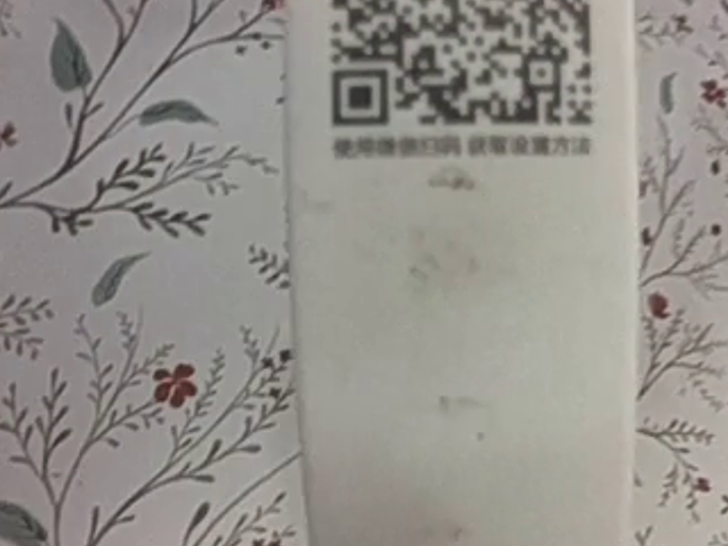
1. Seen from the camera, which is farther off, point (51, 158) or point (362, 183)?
Point (51, 158) is more distant.
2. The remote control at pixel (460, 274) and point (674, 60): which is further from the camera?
It would be point (674, 60).
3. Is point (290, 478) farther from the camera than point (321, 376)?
yes
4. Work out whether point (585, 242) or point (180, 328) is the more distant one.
Point (180, 328), I'd say.
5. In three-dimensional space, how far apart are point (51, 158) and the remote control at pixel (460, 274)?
Estimated: 21 cm.
